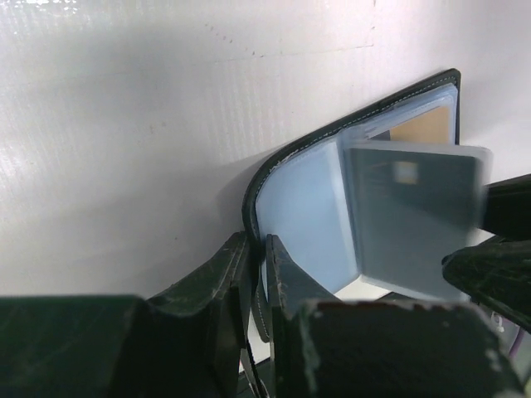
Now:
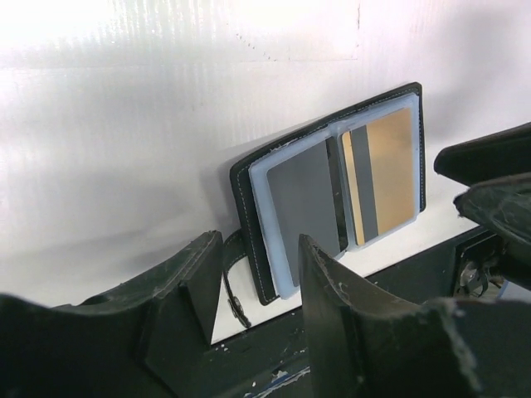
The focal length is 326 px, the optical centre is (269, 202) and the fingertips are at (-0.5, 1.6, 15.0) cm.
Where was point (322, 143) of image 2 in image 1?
[332, 157]
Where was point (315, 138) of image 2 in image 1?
[321, 149]
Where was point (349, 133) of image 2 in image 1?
[367, 141]
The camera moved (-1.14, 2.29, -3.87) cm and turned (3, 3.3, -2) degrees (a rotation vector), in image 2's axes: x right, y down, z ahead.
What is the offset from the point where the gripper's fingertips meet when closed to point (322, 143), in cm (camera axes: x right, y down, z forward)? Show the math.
Match in image 1: (332, 157)
Lens distortion: small
With the camera's turn undone = (332, 157) rotated by (-3, -3.3, 2) degrees = (314, 176)
Disparity in y = 176 - 143 = 33 px
Pixels from centre = 176 - 202 = -26 px
Depth = (focal length * move down - pixels from centre * move ahead) / disparity = (326 * 2.29 - (-26) * (-3.87)) / 33 = (746.54 - 100.62) / 33 = 645.92 / 33 = 19.6 cm
Right of the camera = (x - centre x) * depth / focal length = (322 - 269) * 19.6 / 326 = 3.2 cm
Down from the camera = (y - centre y) * depth / focal length = (143 - 202) * 19.6 / 326 = -3.5 cm
Offset = (right, down, depth) - fingertips = (3.2, -3.5, 19.6) - (-0.5, 1.6, 15.0) = (3.7, -5.1, 4.6) cm
Between the fingers? no
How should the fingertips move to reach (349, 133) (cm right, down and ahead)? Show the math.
Match in image 1: (367, 141)
Lens distortion: small
With the camera's turn undone = (367, 141) rotated by (-3, -3.3, 2) degrees = (348, 162)
Disparity in y = 162 - 133 = 29 px
Pixels from centre = 162 - 202 = -40 px
Depth = (focal length * move down - pixels from centre * move ahead) / disparity = (326 * 2.29 - (-40) * (-3.87)) / 29 = (746.54 - 154.8) / 29 = 591.74 / 29 = 20.4 cm
Right of the camera = (x - centre x) * depth / focal length = (349 - 269) * 20.4 / 326 = 5.0 cm
Down from the camera = (y - centre y) * depth / focal length = (133 - 202) * 20.4 / 326 = -4.3 cm
Offset = (right, down, depth) - fingertips = (5.0, -4.3, 20.4) - (-0.5, 1.6, 15.0) = (5.5, -5.9, 5.4) cm
Between the fingers? no
